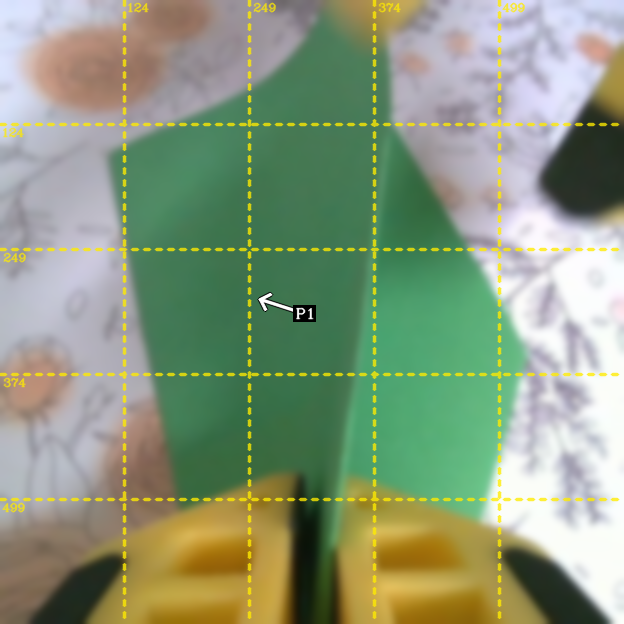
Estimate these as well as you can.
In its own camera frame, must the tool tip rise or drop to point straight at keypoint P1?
Up
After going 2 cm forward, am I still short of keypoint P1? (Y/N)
Y
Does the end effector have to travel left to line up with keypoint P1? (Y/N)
Y
